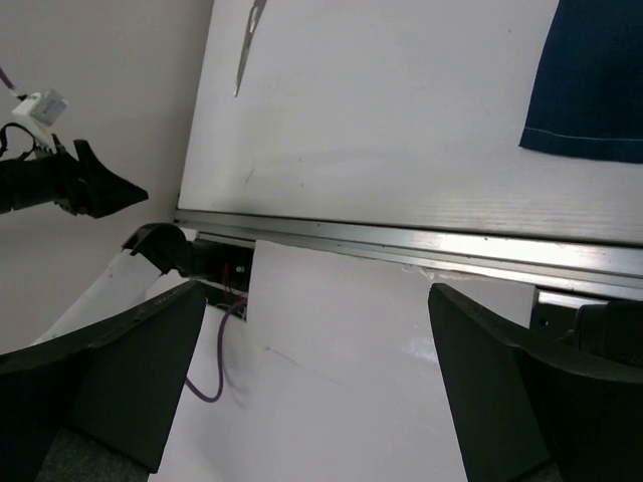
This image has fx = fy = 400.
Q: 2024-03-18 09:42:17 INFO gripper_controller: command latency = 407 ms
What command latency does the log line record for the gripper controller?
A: The log line records a command latency of 407 ms.
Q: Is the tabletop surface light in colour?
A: Yes, the tabletop surface is light in colour.
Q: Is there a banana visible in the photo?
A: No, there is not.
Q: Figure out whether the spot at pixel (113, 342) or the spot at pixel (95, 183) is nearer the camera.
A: spot at pixel (113, 342)
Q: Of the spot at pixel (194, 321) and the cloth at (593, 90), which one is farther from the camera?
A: cloth at (593, 90)
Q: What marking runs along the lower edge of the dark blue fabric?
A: A line of stitching
